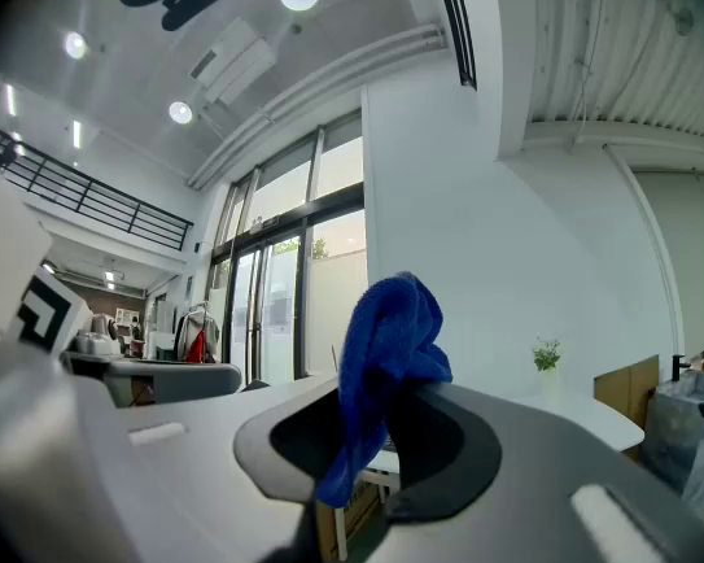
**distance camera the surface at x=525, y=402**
62.3 centimeters

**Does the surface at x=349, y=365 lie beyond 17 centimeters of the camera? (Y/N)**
N

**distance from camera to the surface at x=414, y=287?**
8.3 centimeters

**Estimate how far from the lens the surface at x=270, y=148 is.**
329.8 centimeters

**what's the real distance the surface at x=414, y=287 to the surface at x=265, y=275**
276.2 centimeters

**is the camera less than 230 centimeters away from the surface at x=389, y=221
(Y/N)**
Y

